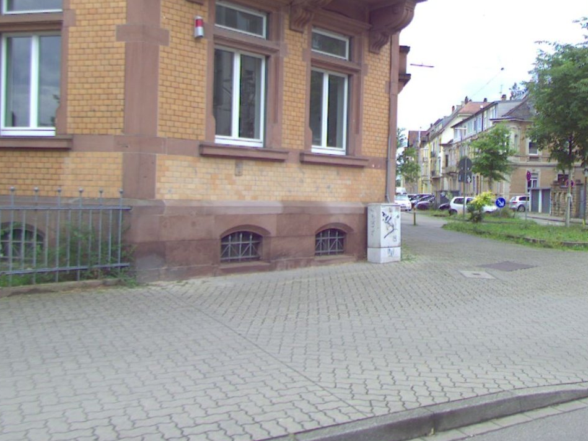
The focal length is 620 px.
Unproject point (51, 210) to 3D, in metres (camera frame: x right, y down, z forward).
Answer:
(-3.28, -0.13, 8.54)

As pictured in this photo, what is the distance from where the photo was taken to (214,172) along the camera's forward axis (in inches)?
360

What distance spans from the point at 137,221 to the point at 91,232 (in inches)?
23.2

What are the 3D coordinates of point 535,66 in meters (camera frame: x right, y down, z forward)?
(8.18, -5.02, 20.22)

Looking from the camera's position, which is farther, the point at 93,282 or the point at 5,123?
the point at 5,123

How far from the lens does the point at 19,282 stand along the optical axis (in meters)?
7.52

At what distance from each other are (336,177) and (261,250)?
1.99m

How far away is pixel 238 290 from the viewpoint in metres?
7.95

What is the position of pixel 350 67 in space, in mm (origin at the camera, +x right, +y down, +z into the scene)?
(1028, -2664, 11020)

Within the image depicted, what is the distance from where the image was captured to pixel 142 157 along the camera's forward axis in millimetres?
8328

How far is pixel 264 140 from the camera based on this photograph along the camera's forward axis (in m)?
9.98

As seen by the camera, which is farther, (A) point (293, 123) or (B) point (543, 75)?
(B) point (543, 75)

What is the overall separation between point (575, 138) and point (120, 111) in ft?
69.5

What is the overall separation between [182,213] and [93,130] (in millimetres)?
1612

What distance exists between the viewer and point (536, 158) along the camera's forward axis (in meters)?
63.8

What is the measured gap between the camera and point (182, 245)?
8.73 meters

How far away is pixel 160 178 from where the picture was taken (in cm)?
854

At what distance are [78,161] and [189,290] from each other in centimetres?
240

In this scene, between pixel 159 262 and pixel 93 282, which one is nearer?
pixel 93 282

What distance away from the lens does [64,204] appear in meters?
8.57

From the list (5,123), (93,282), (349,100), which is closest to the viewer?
(93,282)

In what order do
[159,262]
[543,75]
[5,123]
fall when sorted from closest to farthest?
[159,262]
[5,123]
[543,75]

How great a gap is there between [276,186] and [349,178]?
176 centimetres
